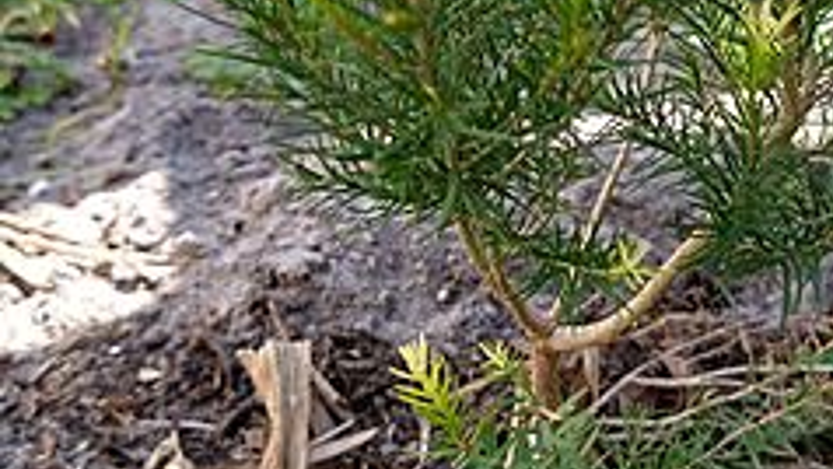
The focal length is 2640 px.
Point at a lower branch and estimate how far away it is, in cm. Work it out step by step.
Location: (631, 309)
Edge pixels: (547, 351), (705, 246)
Span in pixels = √((705 - 547)² + (351 - 246)²) = 190 px
Real span ≈ 5.8 cm
Depth = focal length · real span / span in pixels = 2640 · 5.8 / 190 = 80.6 cm
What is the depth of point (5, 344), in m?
0.960
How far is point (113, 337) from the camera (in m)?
0.956
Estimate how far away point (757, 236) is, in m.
0.731
